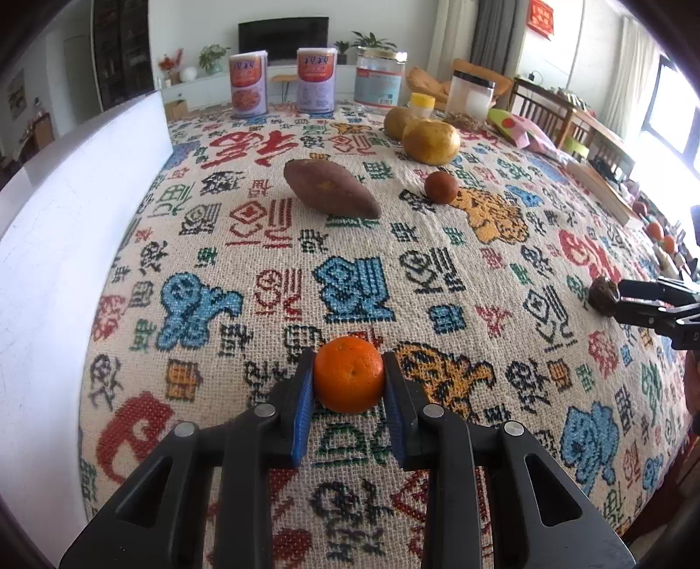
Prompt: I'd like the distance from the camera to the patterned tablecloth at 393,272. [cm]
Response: 16.9 cm

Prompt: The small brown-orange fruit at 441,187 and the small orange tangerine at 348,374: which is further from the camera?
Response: the small brown-orange fruit

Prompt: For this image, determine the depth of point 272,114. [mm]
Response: 367 mm

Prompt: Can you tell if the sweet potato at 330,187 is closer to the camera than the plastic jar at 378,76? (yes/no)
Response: yes

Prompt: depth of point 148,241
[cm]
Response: 17.2 cm

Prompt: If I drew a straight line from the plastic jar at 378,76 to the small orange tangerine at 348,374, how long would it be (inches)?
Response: 17.3 in

